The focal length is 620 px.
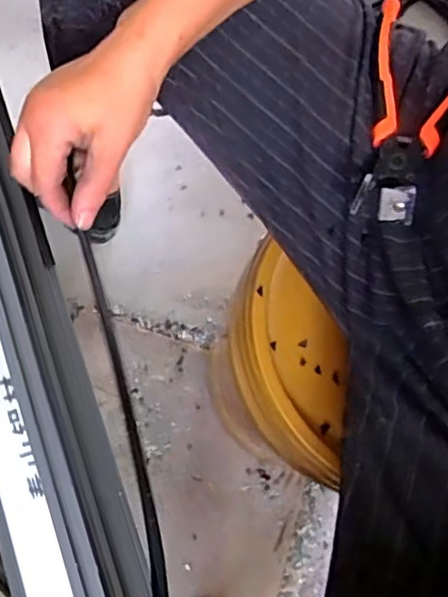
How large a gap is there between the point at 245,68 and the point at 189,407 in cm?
53.6

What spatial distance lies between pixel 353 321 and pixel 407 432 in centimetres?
9.0

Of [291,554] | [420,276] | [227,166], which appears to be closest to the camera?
[420,276]

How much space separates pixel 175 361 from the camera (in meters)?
0.905

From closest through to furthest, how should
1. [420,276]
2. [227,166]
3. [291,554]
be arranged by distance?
[420,276], [227,166], [291,554]

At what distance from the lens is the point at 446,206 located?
423mm

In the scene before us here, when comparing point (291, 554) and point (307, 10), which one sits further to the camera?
point (291, 554)

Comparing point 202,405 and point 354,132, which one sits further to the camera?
point 202,405

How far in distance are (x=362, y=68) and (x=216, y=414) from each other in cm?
52.2

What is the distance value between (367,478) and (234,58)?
1.081 ft

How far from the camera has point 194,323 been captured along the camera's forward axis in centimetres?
93.1

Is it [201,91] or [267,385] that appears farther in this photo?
[267,385]

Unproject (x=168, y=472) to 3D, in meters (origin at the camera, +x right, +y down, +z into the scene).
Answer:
(-0.080, 0.242, 0.872)

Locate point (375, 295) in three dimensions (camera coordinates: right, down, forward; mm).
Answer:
(113, -3, 490)

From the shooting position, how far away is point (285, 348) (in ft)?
1.864

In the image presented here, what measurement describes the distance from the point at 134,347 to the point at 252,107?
494 mm

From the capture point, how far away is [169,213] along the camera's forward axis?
3.163 feet

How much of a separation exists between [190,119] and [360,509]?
32.4 centimetres

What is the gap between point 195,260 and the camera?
0.960 metres

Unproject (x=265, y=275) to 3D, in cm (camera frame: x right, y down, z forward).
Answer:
(3.5, -2.1, 56.8)

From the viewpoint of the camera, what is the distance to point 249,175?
1.660ft

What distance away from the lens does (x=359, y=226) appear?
494mm

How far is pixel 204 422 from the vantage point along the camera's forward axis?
0.891 m
